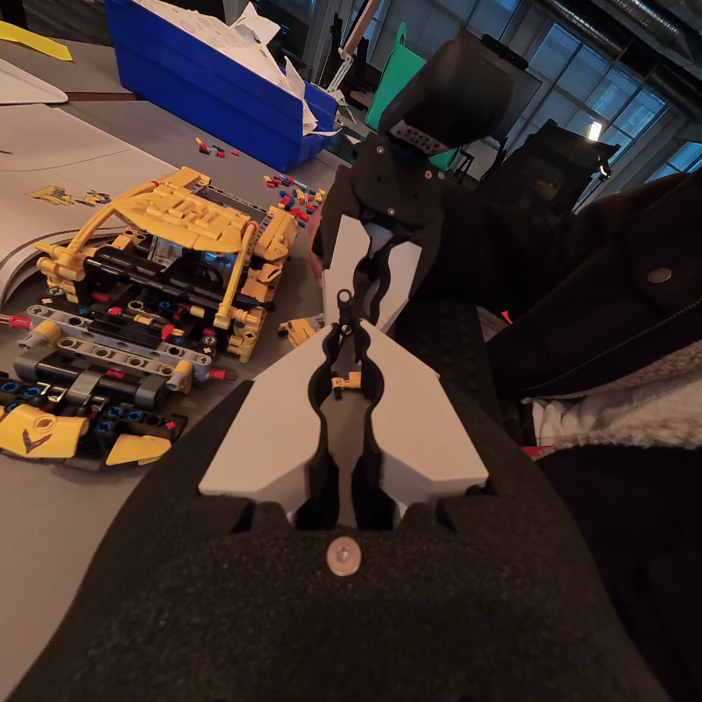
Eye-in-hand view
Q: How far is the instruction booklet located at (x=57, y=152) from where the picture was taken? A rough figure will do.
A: Approximately 28 centimeters.
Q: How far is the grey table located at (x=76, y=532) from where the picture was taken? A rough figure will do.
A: Approximately 12 centimeters.
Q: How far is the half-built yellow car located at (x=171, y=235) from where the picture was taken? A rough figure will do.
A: Approximately 17 centimeters.
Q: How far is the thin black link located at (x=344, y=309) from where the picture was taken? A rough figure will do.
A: Approximately 16 centimeters.
